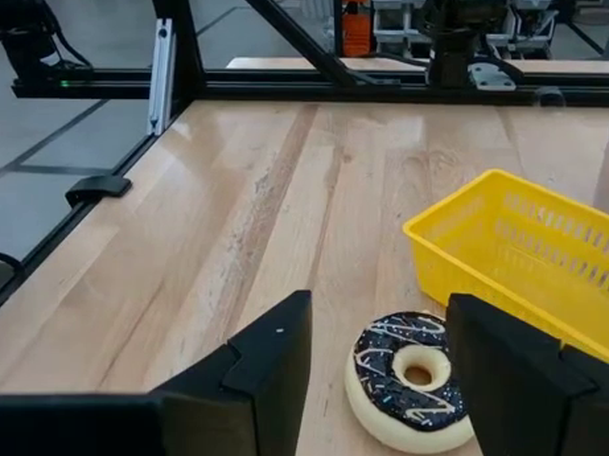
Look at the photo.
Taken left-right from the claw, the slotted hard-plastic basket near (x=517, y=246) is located 0.13 m to the right.
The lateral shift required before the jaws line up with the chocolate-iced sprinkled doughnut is 0.03 m to the right.
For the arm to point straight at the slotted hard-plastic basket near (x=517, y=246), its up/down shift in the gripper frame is 0.07 m down.
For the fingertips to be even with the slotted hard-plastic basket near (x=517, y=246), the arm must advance 0.21 m.
